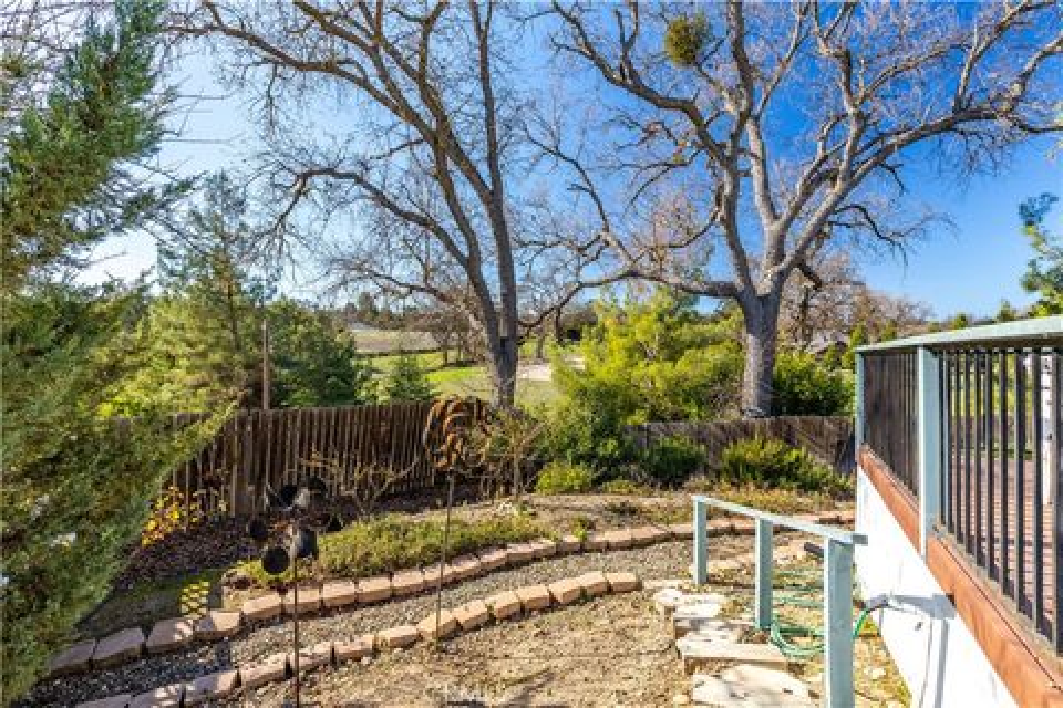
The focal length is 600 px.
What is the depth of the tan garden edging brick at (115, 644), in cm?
324.0
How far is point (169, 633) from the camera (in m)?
3.360
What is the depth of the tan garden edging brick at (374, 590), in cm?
390.3
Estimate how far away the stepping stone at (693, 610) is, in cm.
327.1
